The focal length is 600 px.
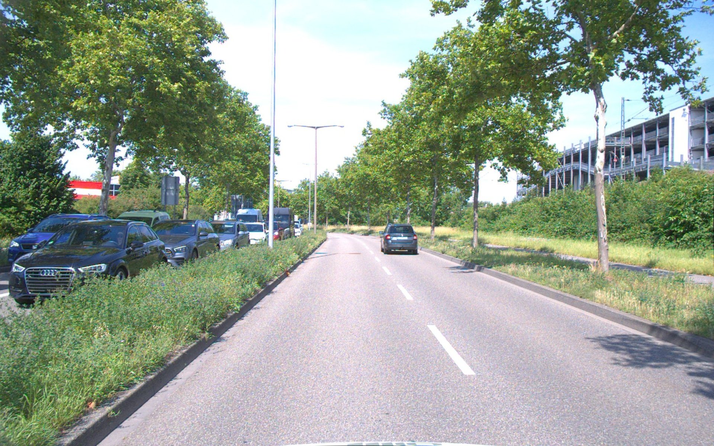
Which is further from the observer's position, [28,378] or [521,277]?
[521,277]

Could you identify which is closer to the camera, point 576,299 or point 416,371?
point 416,371

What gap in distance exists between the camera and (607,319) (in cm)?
993

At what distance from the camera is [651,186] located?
41.2 metres

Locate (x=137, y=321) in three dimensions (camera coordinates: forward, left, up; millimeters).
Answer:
(6334, 2379, -1030)

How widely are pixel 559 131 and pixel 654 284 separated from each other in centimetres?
1584

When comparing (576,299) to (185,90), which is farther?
(185,90)

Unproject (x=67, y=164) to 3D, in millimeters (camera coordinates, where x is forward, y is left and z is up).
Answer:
(37894, 18639, 3331)

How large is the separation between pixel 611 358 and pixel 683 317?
6.72ft

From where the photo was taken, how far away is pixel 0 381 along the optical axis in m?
3.67

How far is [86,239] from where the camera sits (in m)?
12.3

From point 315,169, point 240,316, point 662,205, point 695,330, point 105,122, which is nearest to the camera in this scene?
point 695,330

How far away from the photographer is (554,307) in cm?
1129

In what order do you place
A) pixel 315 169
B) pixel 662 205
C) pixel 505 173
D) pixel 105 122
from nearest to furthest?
1. pixel 105 122
2. pixel 505 173
3. pixel 662 205
4. pixel 315 169

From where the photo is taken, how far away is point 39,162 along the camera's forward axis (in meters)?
35.8

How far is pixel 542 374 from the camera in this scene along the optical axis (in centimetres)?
628

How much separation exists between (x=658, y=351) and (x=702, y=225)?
25.9 meters

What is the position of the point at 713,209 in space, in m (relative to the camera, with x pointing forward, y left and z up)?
(28.79, -16.80, 0.46)

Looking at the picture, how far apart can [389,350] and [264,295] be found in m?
5.49

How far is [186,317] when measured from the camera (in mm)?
6907

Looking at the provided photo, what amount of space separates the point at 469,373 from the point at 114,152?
27.2 m

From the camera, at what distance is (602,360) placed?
22.9ft

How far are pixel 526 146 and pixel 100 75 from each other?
59.4ft
